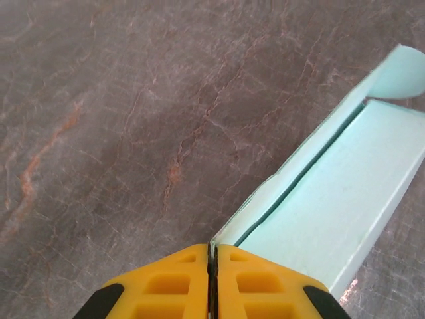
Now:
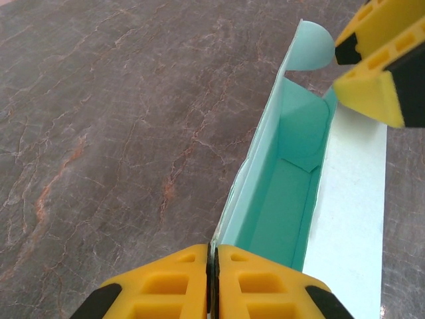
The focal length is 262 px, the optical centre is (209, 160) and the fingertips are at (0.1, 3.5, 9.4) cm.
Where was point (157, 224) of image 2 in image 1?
[159, 211]
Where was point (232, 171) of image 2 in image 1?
[245, 159]
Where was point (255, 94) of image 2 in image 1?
[275, 74]
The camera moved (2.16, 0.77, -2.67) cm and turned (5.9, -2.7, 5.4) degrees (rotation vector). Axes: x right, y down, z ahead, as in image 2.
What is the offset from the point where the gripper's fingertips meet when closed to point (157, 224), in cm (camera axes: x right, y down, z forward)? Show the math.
Match in image 1: (159, 211)
Lens distortion: small
With the camera's turn undone = (159, 211) rotated by (-5.9, 2.7, -5.4) degrees = (177, 243)
Parallax in x = 177 - 157 = 20 px
Pixels from centre = 177 - 209 = -32 px
Depth = (focal length * move right - pixels from centre * move ahead) / parallax = (262 * 2.16 - (-32) * (-2.67)) / 20 = (565.92 - 85.44) / 20 = 480.48 / 20 = 24.0 cm
Right of the camera = (x - centre x) * depth / focal length = (157 - 209) * 24.0 / 262 = -4.8 cm
Down from the camera = (y - centre y) * depth / focal length = (224 - 160) * 24.0 / 262 = 5.9 cm
From the fingertips = (right, down, depth) - fingertips = (-4.8, 5.9, 24.0) - (0.1, 3.5, 9.4) = (-4.9, 2.4, 14.6) cm
Between the fingers? no
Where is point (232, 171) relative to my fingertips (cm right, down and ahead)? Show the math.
Match in image 1: (245, 159)
Lens distortion: small
With the camera's turn undone = (245, 159) rotated by (-5.9, 2.7, -5.4) degrees = (259, 182)
Parallax in x = 259 - 232 = 27 px
Pixels from centre = 259 - 209 = 50 px
Depth = (focal length * move right - pixels from centre * move ahead) / parallax = (262 * 2.16 - 50 * (-2.67)) / 27 = (565.92 - (-133.5)) / 27 = 699.42 / 27 = 25.9 cm
Right of the camera = (x - centre x) * depth / focal length = (232 - 209) * 25.9 / 262 = 2.3 cm
Down from the camera = (y - centre y) * depth / focal length = (171 - 160) * 25.9 / 262 = 1.1 cm
From the fingertips = (right, down, depth) - fingertips = (2.3, 1.1, 25.9) - (0.1, 3.5, 9.4) = (2.2, -2.4, 16.5) cm
Between the fingers? no
